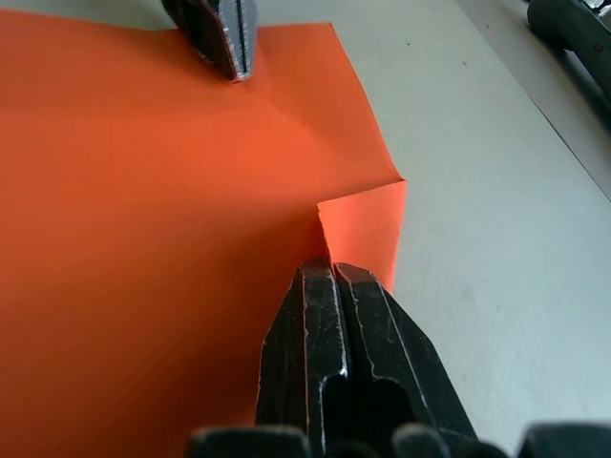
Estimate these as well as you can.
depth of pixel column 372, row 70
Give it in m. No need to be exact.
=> 0.17 m
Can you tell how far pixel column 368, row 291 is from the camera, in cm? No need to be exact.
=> 7 cm
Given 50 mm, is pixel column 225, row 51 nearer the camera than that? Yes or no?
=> no
